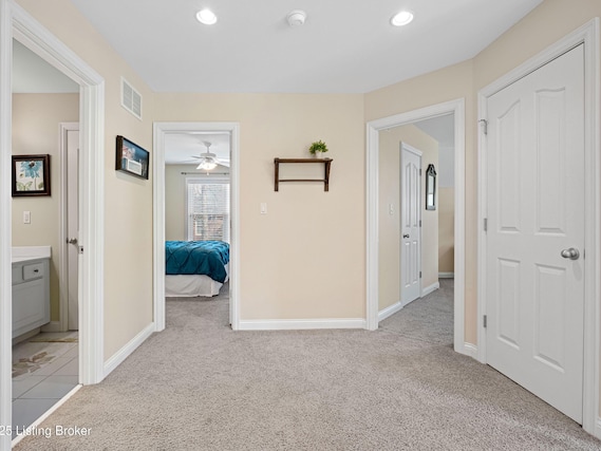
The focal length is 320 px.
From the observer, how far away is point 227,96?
3191 mm

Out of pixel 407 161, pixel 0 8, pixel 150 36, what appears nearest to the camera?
pixel 0 8

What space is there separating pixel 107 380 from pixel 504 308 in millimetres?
2779

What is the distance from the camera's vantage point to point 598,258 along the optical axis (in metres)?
1.53

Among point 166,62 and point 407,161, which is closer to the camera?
point 166,62

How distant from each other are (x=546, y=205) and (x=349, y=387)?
166 centimetres

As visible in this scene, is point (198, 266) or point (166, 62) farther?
point (198, 266)

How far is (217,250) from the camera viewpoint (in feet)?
15.4

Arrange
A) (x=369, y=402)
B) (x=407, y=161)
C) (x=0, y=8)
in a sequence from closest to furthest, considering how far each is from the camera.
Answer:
(x=0, y=8) < (x=369, y=402) < (x=407, y=161)

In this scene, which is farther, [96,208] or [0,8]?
[96,208]

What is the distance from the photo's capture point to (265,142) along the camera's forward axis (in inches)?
126

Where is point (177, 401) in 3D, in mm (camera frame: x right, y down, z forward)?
(-732, 1059, 1928)

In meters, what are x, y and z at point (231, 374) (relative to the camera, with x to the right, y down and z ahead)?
(-0.48, 1.06, 2.27)

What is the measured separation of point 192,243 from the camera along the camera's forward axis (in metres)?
5.34

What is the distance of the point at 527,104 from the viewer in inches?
77.3

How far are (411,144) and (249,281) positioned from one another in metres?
2.81

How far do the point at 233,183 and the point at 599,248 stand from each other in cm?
277

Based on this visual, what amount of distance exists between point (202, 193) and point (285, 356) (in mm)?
5753

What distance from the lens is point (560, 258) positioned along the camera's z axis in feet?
5.76

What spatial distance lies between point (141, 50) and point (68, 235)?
1948mm

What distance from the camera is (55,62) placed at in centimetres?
189

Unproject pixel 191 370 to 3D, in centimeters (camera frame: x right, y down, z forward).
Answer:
(-79, 106, 234)

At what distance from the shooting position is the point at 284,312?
10.5ft
